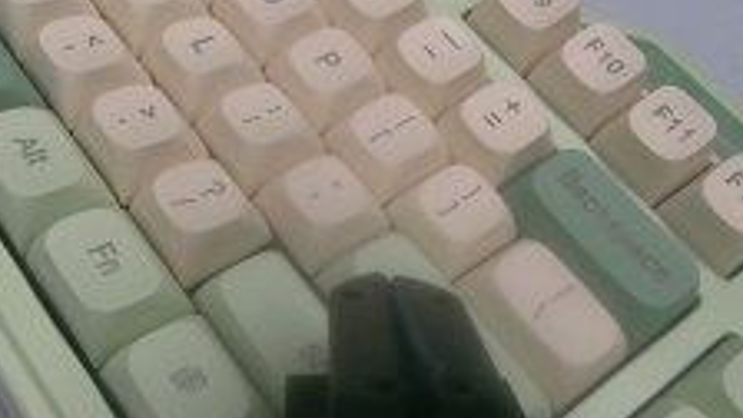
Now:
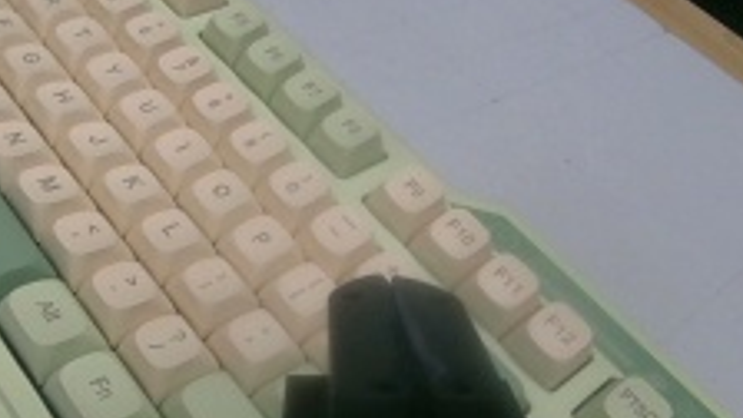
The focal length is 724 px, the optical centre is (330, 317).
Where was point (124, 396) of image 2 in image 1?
[137, 270]
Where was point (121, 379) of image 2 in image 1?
[132, 247]
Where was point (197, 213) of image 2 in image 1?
[239, 24]
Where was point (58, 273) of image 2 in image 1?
[44, 98]
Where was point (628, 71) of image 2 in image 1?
out of view
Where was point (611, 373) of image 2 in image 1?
out of view
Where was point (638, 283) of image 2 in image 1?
out of view
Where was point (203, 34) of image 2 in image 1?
out of view
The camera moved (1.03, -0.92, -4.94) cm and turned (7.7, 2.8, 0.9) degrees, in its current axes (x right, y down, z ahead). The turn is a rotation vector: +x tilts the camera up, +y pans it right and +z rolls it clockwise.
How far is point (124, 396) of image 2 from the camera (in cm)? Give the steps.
In image 1: (137, 270)
Lens distortion: small
With the camera's turn undone = (137, 270) rotated by (-7.7, -2.8, -0.9) degrees = (98, 371)
Disparity in x = 98 - 124 = -26 px
Pixels from centre = 98 - 330 = -232 px
Depth = (focal length * move right - pixels from centre * move ahead) / disparity = (724 * 1.03 - (-232) * (-4.94)) / (-26) = (745.72 - 1146.08) / (-26) = -400.36 / (-26) = 15.4 cm
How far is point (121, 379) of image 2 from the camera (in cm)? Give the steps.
In image 1: (132, 247)
Lens distortion: small
With the camera's turn undone = (132, 247) rotated by (-7.7, -2.8, -0.9) degrees = (94, 348)
Disparity in y = 348 - 379 = -31 px
Pixels from centre = 348 - 317 = 31 px
Depth = (focal length * move down - pixels from centre * move ahead) / disparity = (724 * (-0.92) - 31 * (-4.94)) / (-31) = (-666.08 - (-153.14)) / (-31) = -512.94 / (-31) = 16.5 cm
